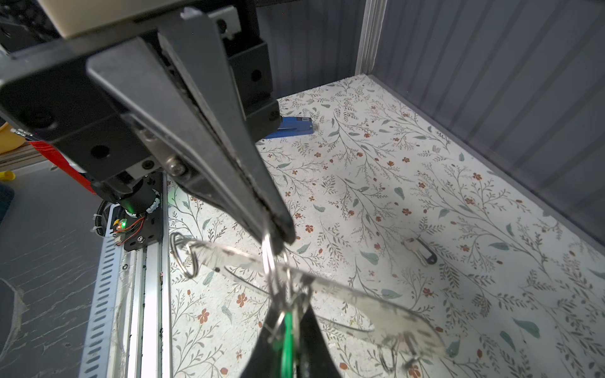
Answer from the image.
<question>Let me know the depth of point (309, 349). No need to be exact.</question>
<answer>6 centimeters, roughly.</answer>
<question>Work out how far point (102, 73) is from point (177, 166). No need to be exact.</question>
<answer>About 4 centimeters, straight-line.</answer>
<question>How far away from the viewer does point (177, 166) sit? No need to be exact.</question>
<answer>10 centimeters, roughly.</answer>
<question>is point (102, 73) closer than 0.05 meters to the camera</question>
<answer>no</answer>
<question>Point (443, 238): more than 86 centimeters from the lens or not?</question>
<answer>no</answer>
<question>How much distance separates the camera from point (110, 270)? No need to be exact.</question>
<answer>Roughly 40 centimeters from the viewpoint.</answer>
